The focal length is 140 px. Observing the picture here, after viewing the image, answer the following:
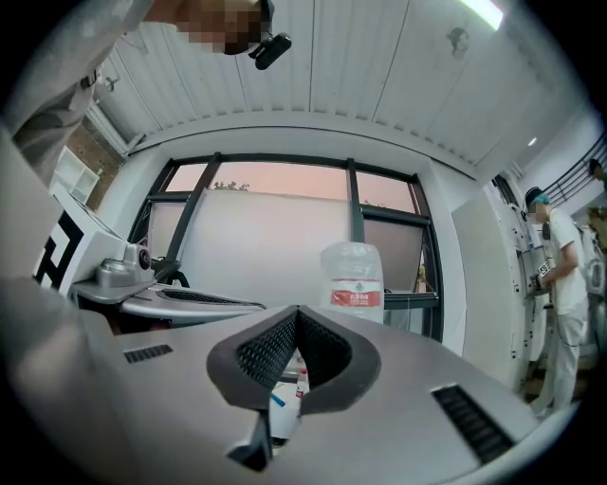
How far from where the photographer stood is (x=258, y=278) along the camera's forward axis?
3.742 ft

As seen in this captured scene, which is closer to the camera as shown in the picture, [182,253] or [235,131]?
[182,253]

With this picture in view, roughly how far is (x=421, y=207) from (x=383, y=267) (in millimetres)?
935

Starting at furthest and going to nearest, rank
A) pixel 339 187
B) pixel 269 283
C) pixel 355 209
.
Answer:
pixel 339 187
pixel 355 209
pixel 269 283

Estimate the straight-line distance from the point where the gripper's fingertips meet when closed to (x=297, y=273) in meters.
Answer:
1.084

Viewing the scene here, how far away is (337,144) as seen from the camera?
1433 millimetres

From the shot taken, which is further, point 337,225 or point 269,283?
point 337,225

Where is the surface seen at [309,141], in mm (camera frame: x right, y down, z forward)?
(100, -1084, 1445)

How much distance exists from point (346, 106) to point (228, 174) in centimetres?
160.3

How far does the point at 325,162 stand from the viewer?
160.5 cm

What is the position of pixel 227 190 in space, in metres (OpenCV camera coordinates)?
(-0.819, -0.519, 1.456)

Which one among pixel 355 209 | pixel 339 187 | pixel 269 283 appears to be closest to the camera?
pixel 269 283

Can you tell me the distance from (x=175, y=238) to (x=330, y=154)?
193.4 centimetres

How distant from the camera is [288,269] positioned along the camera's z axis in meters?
1.172

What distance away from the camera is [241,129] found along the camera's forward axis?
4.375ft

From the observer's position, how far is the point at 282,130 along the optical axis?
134.5cm

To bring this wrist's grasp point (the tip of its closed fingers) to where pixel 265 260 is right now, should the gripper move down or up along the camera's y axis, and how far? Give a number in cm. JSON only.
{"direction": "down", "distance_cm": 14.8}

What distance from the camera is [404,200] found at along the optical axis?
1.494 metres

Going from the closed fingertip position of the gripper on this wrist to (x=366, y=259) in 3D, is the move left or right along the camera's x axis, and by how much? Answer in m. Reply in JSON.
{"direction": "right", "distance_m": 0.264}

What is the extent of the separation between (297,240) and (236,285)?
2.144ft

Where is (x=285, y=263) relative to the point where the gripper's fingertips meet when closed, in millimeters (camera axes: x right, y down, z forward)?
(-126, 169, 1081)

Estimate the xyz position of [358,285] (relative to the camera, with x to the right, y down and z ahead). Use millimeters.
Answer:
(213, 177, 490)

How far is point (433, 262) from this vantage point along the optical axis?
3.751 ft

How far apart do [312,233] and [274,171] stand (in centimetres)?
89.0

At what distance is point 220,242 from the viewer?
4.084ft

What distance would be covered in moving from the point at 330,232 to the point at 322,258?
27.90 inches
